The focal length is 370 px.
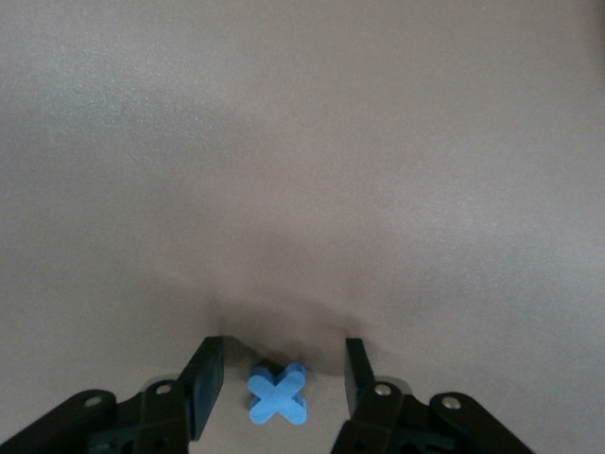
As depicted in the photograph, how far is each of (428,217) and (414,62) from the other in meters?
0.061

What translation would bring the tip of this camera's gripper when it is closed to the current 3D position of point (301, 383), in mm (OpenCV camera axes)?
(8, 1, -12)

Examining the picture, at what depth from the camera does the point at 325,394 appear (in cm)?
15.9

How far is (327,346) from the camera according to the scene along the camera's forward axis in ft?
0.513

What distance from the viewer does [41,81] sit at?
0.469 feet

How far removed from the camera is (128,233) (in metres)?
0.150

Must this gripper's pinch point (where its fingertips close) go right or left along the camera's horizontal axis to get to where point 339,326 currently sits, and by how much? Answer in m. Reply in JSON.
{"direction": "right", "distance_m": 0.025}

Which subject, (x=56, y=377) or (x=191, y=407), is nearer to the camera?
(x=191, y=407)

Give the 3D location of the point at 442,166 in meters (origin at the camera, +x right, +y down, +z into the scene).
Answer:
(0.056, -0.026, 0.148)

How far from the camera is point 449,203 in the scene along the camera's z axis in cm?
14.9

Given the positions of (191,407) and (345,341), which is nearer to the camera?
(191,407)

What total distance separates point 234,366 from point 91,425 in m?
0.065

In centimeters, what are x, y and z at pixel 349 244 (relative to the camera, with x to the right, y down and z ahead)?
(1.8, 0.6, 15.1)

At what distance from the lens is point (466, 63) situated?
0.143 meters

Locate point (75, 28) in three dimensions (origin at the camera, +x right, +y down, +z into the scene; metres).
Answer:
(-0.089, -0.078, 0.141)

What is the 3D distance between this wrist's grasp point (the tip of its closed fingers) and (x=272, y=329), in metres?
0.023

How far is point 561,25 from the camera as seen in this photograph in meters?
0.142

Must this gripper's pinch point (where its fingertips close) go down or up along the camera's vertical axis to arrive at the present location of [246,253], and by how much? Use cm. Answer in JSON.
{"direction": "up", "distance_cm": 5.3}

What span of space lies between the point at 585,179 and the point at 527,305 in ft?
0.186

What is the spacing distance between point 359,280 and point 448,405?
0.059 meters

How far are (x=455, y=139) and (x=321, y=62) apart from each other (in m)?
0.061

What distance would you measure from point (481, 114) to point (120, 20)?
0.146m

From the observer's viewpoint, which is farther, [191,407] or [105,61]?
[105,61]

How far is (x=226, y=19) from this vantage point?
141mm

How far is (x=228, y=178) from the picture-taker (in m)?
0.148
